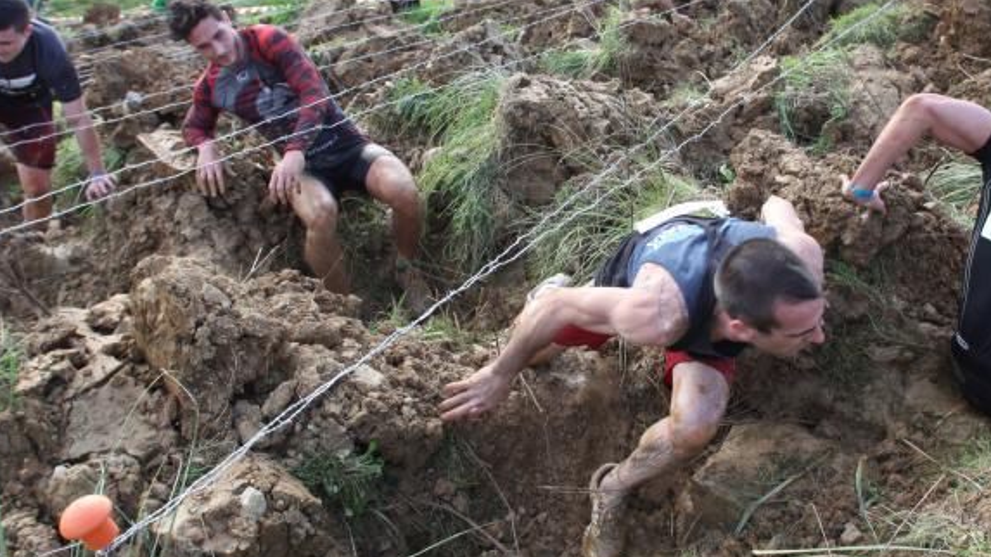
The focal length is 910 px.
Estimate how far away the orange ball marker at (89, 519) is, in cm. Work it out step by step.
Edge pixels: (57, 526), (117, 526)
True size across the view ≈ 10.0 cm
Size in the image = 117 − 57 = 60 px
Distance = focal length × true size ÷ size in the image = 910 × 10.0 ÷ 60 = 151.7 cm
